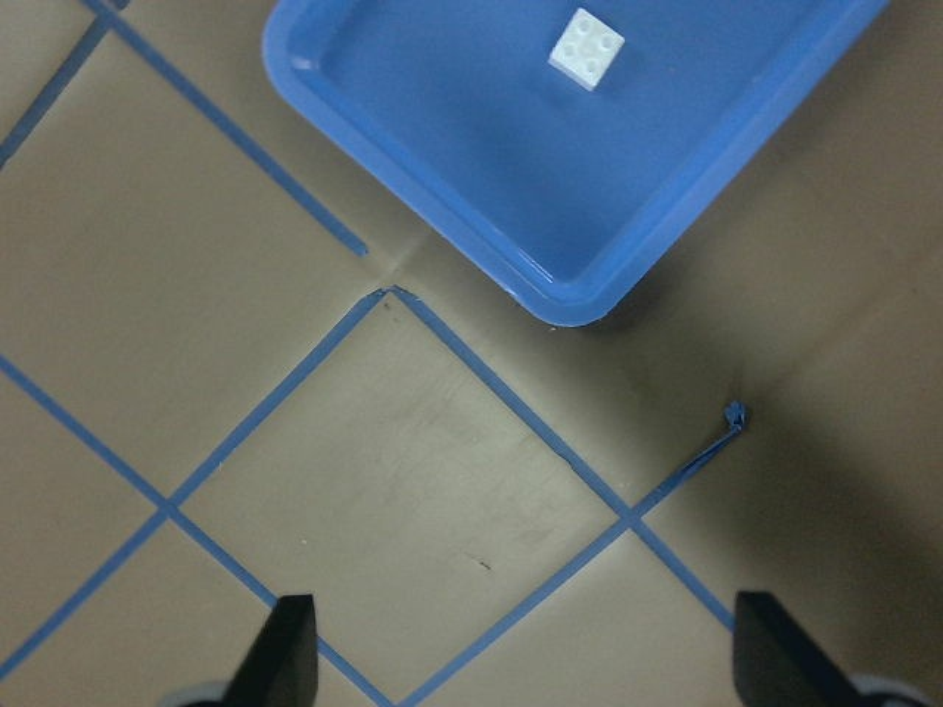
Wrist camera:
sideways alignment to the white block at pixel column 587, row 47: right: 5.2 centimetres
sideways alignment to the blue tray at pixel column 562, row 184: right: 4.1 centimetres
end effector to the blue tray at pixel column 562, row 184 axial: 30.0 centimetres
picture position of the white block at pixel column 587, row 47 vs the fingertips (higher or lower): higher
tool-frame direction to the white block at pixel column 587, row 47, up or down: up
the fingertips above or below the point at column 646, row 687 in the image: above
